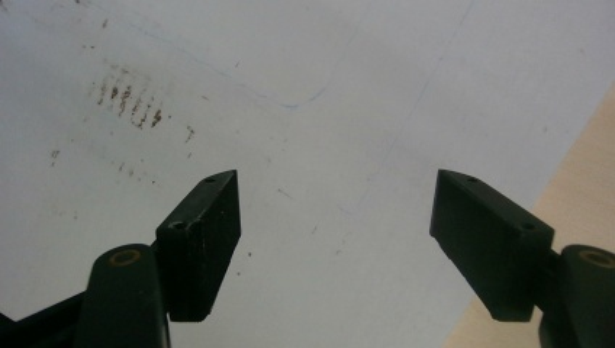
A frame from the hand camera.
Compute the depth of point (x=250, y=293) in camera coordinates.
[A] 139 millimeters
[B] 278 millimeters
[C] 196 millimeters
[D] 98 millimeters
B

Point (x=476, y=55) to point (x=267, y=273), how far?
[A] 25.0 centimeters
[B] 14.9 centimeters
A

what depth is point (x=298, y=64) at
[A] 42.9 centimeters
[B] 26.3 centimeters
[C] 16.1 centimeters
B

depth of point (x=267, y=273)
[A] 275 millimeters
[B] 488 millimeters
A

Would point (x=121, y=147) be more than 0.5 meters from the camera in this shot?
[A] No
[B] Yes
A

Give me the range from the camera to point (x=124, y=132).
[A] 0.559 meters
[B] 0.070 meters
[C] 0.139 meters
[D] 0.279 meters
D

